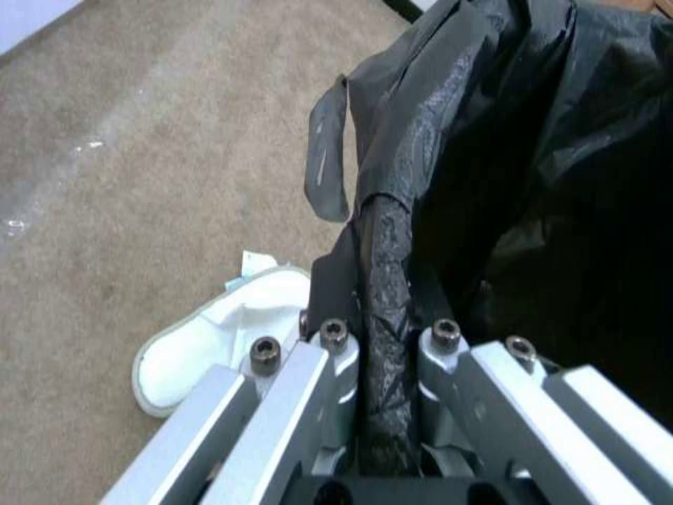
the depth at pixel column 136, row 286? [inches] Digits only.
19
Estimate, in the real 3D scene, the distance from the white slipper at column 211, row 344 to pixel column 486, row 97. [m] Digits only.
0.41
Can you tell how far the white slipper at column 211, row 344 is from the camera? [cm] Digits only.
45
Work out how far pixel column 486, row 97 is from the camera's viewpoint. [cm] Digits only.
15
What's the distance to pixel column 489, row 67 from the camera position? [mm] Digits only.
142
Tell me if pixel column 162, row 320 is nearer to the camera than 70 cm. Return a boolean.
true
